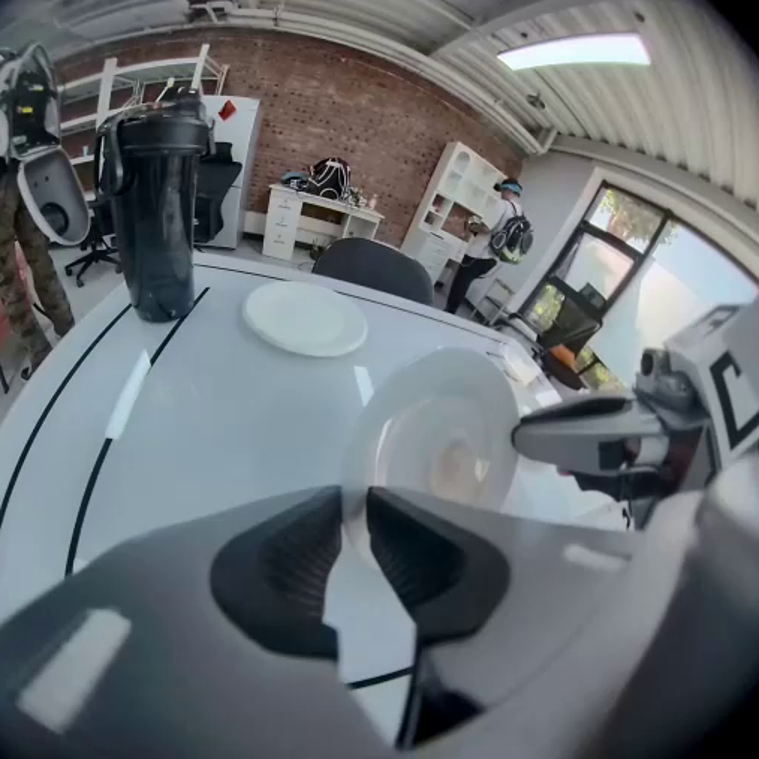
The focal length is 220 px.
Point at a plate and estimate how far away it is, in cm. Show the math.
Position in the image: (303, 318)
Endpoints: (244, 303), (366, 334)
Apparent size = √((366 − 244)² + (334 − 303)²) = 126 px
Real size ≈ 15.0 cm
Distance = focal length × real size ÷ apparent size = 220 × 15.0 ÷ 126 = 26.2 cm
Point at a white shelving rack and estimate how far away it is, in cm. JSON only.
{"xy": [461, 180], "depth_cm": 201.0}
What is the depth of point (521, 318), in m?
1.545
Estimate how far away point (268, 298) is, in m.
0.269
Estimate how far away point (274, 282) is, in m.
0.317
